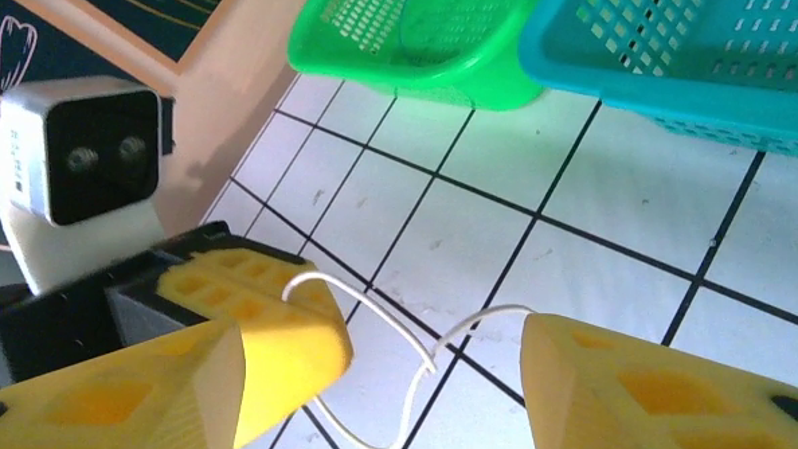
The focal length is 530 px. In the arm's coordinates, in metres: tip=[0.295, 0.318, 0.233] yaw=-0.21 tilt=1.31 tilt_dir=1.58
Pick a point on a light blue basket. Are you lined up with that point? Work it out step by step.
Light blue basket: at (665, 16)
Going straight down, the gripper lands: below the picture
Error right in the picture: about 0.085 m
Error up in the picture: about 0.229 m
Picture right, in the arm's axes = (cos(yaw), sin(yaw)) = (cos(-0.21), sin(-0.21)) = (0.978, -0.208)
Picture up, in the arm's axes = (-sin(yaw), cos(yaw)) = (0.208, 0.978)
Move = error right * picture right + error up * picture up = 0.085 * (0.978, -0.208) + 0.229 * (0.208, 0.978) = (0.131, 0.206) m
Goal = tip + move = (0.295, 0.318) + (0.131, 0.206) = (0.426, 0.524) m
Length of the move = sqrt(0.131^2 + 0.206^2) = 0.244 m
Lined up (within 0.02 m)? 0.244 >= 0.02, so no
